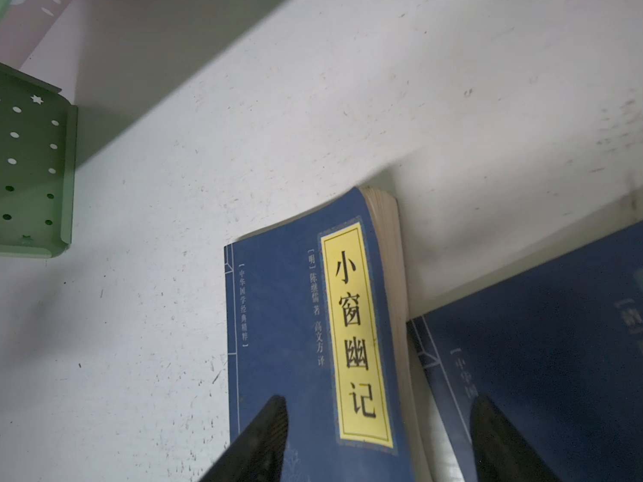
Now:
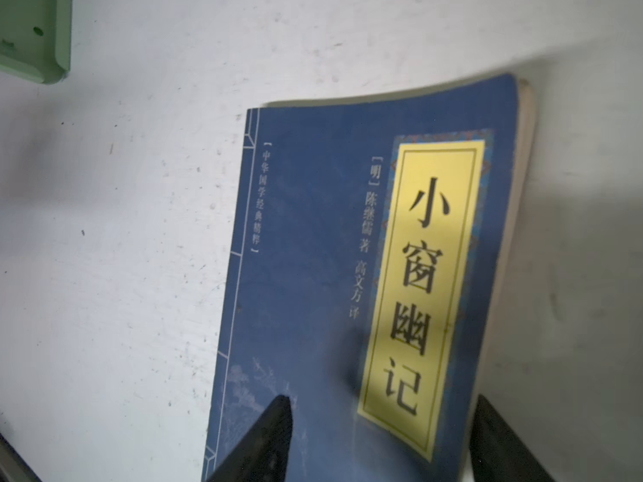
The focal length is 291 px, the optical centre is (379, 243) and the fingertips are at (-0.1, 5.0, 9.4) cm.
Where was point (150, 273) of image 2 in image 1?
[132, 382]
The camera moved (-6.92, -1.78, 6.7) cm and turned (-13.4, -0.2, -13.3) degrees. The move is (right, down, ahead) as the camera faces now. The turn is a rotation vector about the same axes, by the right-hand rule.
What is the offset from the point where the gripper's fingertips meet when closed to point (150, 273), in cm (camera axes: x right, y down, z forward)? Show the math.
In image 1: (132, 382)
Lens distortion: small, but non-square pixels can throw off triangulation
Depth ~ 19.0 cm
Right of the camera ~ -15.1 cm
Down from the camera ~ 1.9 cm
From the fingertips = (right, down, depth) - fingertips = (-15.1, 1.9, 19.0) - (-0.1, 5.0, 9.4) = (-15.0, -3.1, 9.6) cm
Between the fingers? no
